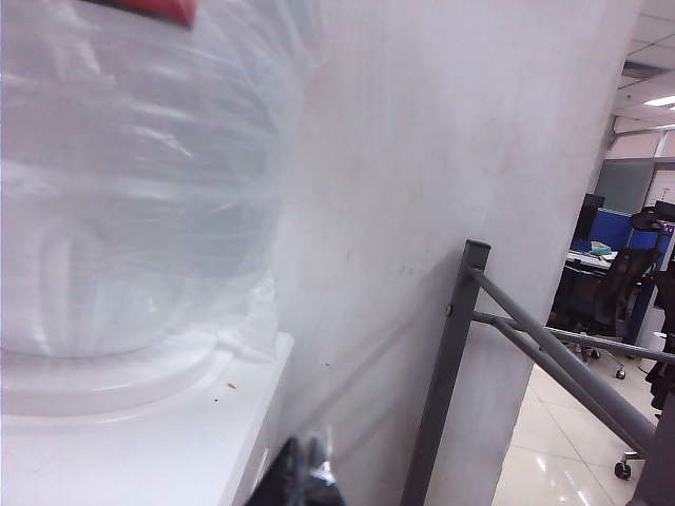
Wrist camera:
Operator: is the grey metal rack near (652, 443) more right than the gripper fingers
(a) Yes
(b) No
Robot: (a) Yes
Operator: What's the vertical misalignment between the gripper heading and the grey metal rack, seen in the wrist cam?
(a) down 6 centimetres
(b) up 6 centimetres
Robot: (a) down 6 centimetres
Operator: tcp to the grey metal rack along the approach axis, how far
(a) 4 centimetres
(b) 2 centimetres
Robot: (a) 4 centimetres
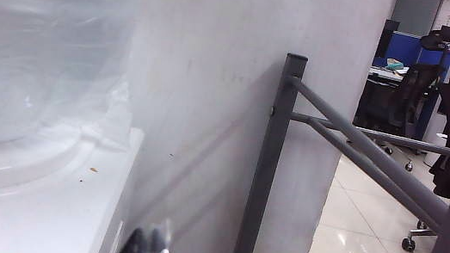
Operator: is the grey metal rack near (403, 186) more right than the gripper fingers
(a) Yes
(b) No
Robot: (a) Yes
Operator: tcp to the grey metal rack along the approach axis, how far
(a) 14 centimetres
(b) 3 centimetres
(c) 5 centimetres
(d) 8 centimetres
Robot: (d) 8 centimetres
